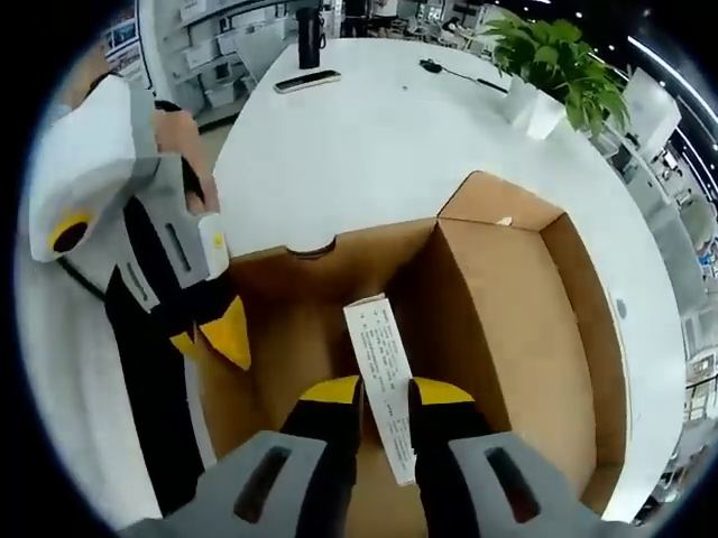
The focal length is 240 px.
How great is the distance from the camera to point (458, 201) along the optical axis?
0.130 meters

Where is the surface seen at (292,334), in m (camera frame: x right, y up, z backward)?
(-0.071, -0.051, -0.186)

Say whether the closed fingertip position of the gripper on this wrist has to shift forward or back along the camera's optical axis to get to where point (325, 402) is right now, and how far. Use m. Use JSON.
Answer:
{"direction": "back", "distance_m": 0.049}

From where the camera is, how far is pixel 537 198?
0.149m

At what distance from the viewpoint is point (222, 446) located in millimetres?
82

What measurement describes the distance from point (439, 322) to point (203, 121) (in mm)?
2736

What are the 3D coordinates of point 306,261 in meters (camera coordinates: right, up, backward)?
(-0.041, 0.008, -0.135)

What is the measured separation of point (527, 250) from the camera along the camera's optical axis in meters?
0.170

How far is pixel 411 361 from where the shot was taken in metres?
0.183

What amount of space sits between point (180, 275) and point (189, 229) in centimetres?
2.6

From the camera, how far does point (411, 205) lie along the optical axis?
0.262 meters

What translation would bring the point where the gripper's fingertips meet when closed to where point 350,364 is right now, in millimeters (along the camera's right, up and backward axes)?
(-32, -18, -53)

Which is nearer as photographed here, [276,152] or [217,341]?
[217,341]

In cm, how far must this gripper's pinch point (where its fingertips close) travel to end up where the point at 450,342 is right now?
3.9

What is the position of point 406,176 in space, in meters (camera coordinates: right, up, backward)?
(0.039, 0.125, -0.282)

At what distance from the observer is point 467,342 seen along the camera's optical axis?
12.3cm

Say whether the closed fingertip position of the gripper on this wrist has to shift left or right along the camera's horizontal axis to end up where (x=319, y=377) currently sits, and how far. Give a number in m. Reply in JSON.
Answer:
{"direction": "left", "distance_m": 0.057}

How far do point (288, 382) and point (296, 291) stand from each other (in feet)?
0.252

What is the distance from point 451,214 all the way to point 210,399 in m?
0.180

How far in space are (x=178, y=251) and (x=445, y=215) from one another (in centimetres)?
15.1

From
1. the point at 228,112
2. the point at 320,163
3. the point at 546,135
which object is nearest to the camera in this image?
the point at 320,163

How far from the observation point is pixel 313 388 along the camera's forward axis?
9.0 centimetres

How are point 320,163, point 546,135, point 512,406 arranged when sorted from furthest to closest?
point 546,135 > point 320,163 > point 512,406

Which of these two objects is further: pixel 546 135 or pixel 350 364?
pixel 546 135

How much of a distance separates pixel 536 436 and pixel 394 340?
0.373ft

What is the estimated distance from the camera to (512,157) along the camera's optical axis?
0.342 metres
